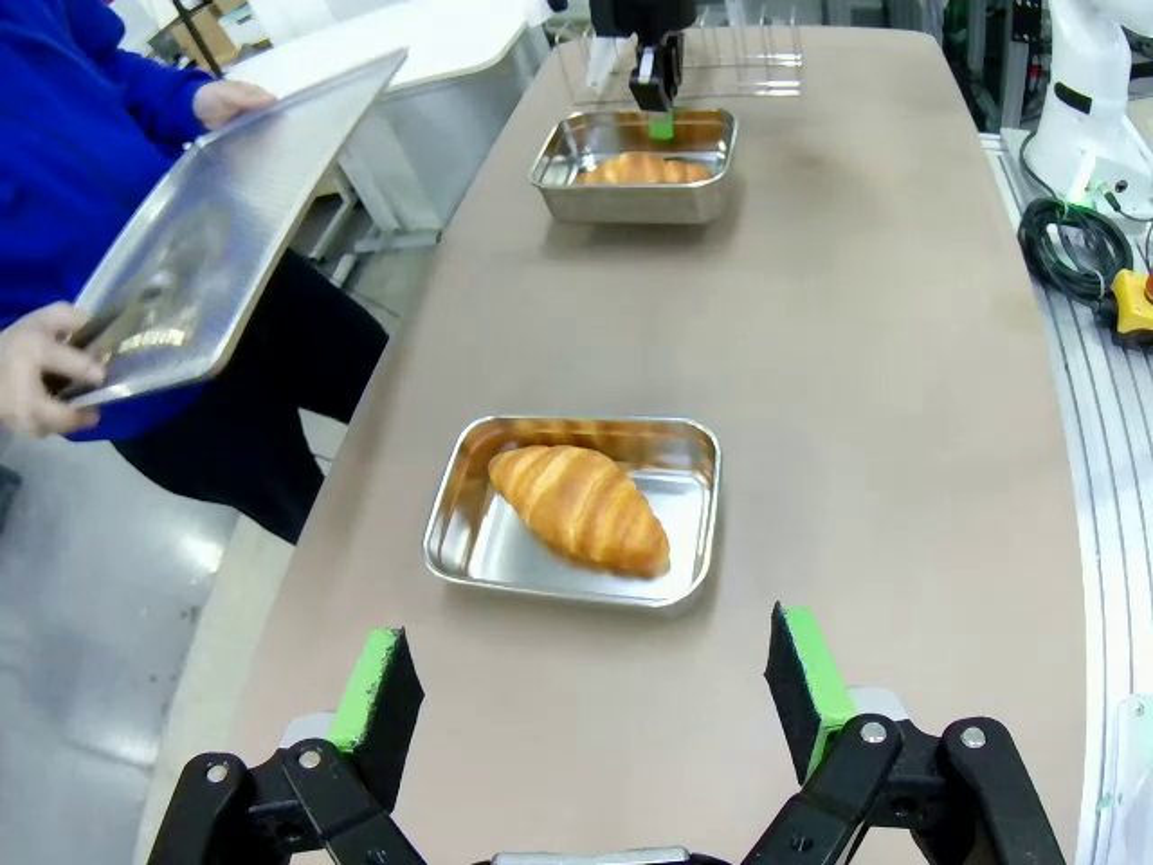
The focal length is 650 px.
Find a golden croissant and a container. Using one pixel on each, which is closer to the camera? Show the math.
Golden croissant: pixel (573, 496), depth ≈ 42.1 cm
Container: pixel (586, 139), depth ≈ 63.8 cm
Comparison: 42.1 < 63.8
Answer: golden croissant
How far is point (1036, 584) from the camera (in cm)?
34.6
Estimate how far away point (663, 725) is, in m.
0.368
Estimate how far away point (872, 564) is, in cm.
38.8
